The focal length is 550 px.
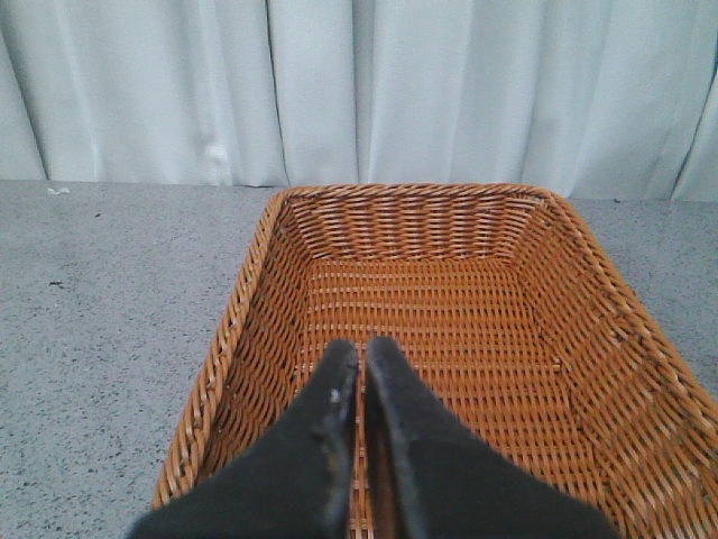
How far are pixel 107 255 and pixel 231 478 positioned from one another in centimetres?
48.3

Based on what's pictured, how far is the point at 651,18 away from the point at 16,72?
627 mm

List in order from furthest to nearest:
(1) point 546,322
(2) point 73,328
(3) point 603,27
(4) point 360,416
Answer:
1. (3) point 603,27
2. (2) point 73,328
3. (1) point 546,322
4. (4) point 360,416

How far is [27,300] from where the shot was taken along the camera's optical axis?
43.7 centimetres

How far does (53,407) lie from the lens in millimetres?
342

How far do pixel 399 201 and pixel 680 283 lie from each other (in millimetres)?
245

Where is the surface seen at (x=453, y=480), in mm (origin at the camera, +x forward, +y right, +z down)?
(62, 10, 26)

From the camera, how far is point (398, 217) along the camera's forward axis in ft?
1.53

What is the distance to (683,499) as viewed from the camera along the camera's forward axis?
0.791ft

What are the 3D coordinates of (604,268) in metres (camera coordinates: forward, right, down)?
(0.358, 0.157, 0.014)

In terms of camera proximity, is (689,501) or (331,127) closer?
(689,501)

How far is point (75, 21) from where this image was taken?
0.54m

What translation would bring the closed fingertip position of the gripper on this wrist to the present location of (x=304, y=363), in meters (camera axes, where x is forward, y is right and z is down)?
(0.241, -0.035, 0.042)

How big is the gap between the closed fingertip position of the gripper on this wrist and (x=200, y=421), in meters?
0.15

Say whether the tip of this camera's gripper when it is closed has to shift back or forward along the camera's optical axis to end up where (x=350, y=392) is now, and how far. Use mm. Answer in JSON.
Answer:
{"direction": "back", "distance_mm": 29}

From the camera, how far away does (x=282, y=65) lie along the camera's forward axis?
0.55m

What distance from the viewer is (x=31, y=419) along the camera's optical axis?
0.33 m

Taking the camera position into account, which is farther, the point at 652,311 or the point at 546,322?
the point at 652,311

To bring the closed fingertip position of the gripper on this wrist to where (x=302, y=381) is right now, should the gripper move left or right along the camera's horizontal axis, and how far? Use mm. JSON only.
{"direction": "left", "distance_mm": 35}

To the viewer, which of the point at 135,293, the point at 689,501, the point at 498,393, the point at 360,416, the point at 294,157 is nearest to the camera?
the point at 689,501

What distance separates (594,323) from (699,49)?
1.109 feet

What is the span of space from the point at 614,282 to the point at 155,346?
0.31 meters

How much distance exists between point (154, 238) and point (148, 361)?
0.18m

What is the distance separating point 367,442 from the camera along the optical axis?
10.6cm

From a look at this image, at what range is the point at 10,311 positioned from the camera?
0.42 m

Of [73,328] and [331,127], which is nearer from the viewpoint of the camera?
[73,328]

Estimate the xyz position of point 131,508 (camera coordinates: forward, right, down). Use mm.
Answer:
(283, -116, 132)
